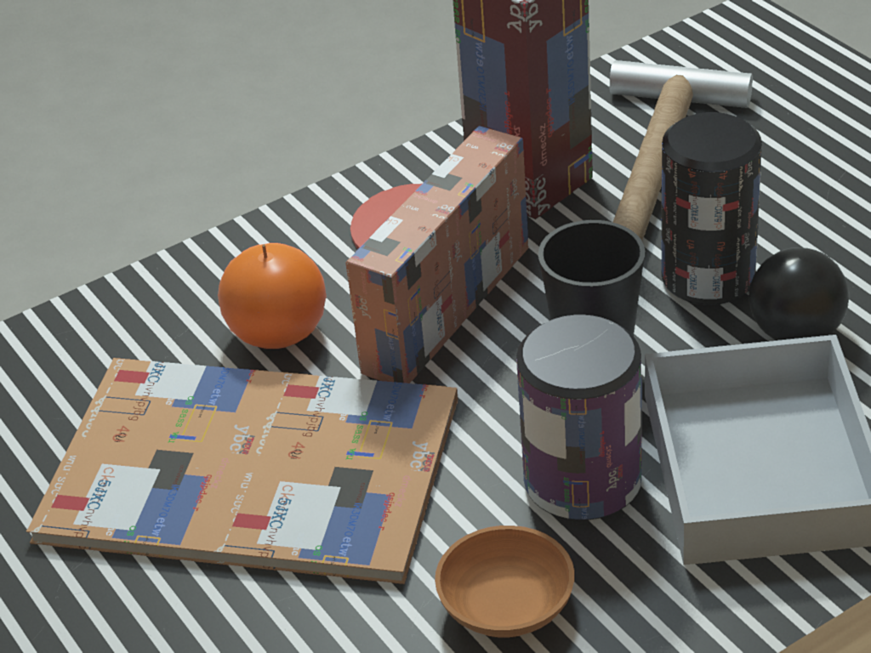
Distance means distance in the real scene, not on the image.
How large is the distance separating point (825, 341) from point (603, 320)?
0.567 feet

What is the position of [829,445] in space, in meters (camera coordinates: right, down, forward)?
(0.249, 0.076, 1.182)

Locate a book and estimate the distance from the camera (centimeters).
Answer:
[250,469], 119.3 centimeters

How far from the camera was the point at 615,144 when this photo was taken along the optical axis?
1.456m

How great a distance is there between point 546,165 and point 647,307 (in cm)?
14.1

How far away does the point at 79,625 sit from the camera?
1.118 meters

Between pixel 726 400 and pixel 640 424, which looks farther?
pixel 726 400

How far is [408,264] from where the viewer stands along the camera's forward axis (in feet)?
3.964

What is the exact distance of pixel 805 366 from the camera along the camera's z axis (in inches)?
48.11

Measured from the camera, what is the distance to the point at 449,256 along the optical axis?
1256 mm

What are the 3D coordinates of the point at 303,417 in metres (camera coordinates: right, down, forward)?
(-0.087, 0.060, 1.227)

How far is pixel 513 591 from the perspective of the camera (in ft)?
3.636

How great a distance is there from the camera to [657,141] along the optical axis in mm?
1410

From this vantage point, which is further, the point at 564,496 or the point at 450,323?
the point at 450,323

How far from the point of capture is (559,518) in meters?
1.156

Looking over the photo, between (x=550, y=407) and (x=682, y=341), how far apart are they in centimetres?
21.0

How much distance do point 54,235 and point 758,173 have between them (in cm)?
173.7

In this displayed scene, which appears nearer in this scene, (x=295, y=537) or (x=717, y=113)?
(x=295, y=537)

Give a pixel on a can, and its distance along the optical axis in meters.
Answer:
(580,417), 1.092 meters
